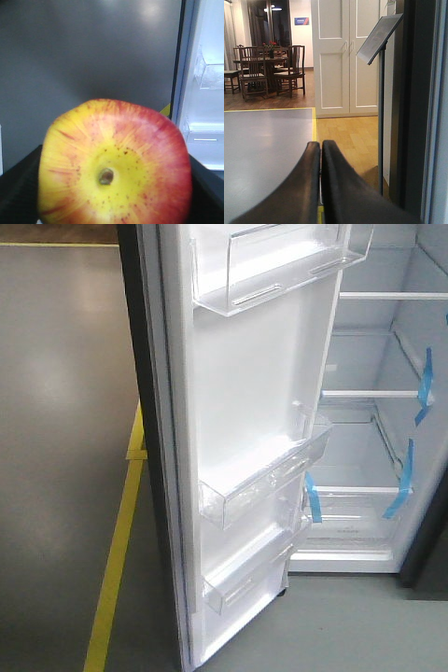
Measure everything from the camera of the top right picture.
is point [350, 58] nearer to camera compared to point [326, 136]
no
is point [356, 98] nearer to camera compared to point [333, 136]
no
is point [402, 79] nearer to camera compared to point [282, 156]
yes
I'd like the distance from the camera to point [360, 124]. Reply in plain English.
The depth is 3.12 meters.
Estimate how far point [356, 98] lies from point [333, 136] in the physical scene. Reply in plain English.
Close to 0.87 meters.
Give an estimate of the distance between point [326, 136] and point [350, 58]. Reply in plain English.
Looks like 1.17 meters.
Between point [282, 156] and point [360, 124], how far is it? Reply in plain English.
It comes to 1.24 meters.
